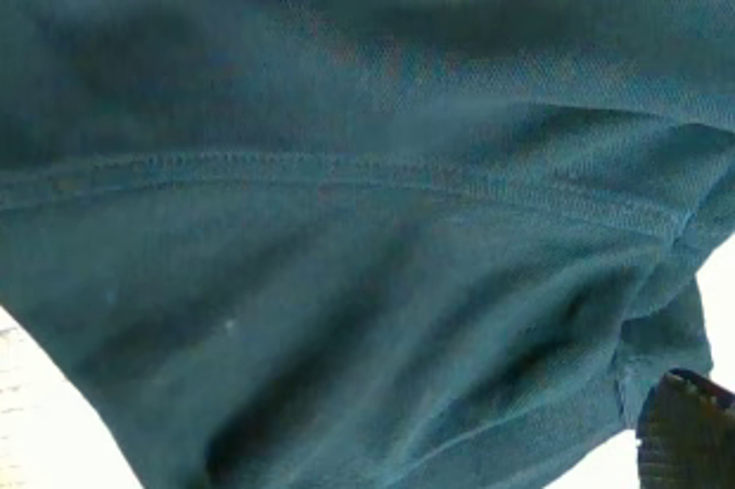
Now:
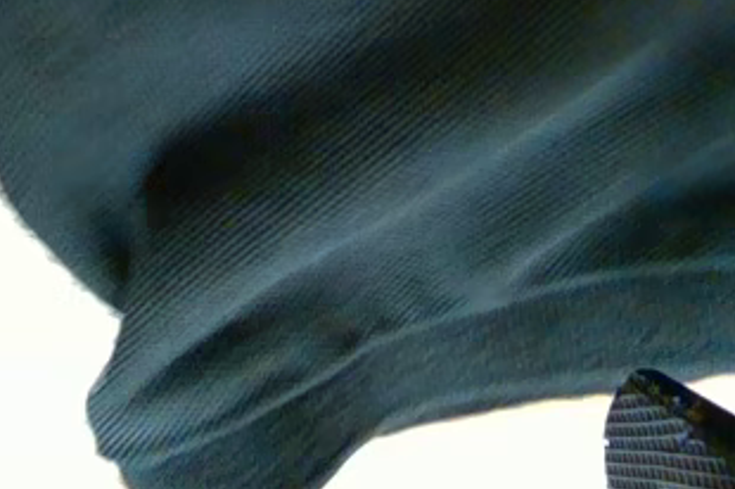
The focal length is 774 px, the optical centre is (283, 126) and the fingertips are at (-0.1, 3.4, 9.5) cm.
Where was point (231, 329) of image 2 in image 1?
out of view
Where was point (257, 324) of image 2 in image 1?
out of view
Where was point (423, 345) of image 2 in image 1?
out of view
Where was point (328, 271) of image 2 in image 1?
[305, 481]
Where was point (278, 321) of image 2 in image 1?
out of view
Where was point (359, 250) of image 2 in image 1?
[317, 465]
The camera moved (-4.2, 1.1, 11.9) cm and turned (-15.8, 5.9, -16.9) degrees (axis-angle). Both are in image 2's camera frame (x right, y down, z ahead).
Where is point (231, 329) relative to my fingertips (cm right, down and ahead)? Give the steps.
Match in image 1: out of view, so can't triangulate
Depth ~ 10.4 cm
Right of the camera = (x - centre x) * depth / focal length = (231 - 283) * 10.4 / 774 = -0.7 cm
Down from the camera = (y - centre y) * depth / focal length = (329 - 126) * 10.4 / 774 = 2.7 cm
From the fingertips = (right, down, depth) - fingertips = (-0.7, 2.7, 10.4) - (-0.1, 3.4, 9.5) = (-0.6, -0.7, 0.9) cm
Would closing now pinch that exact spot? maybe
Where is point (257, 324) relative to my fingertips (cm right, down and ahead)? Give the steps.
Match in image 1: out of view, so can't triangulate
Depth ~ 10.5 cm
Right of the camera = (x - centre x) * depth / focal length = (257 - 283) * 10.5 / 774 = -0.4 cm
Down from the camera = (y - centre y) * depth / focal length = (324 - 126) * 10.5 / 774 = 2.7 cm
From the fingertips = (right, down, depth) - fingertips = (-0.4, 2.7, 10.5) - (-0.1, 3.4, 9.5) = (-0.3, -0.7, 1.0) cm
Would closing now pinch that exact spot? maybe
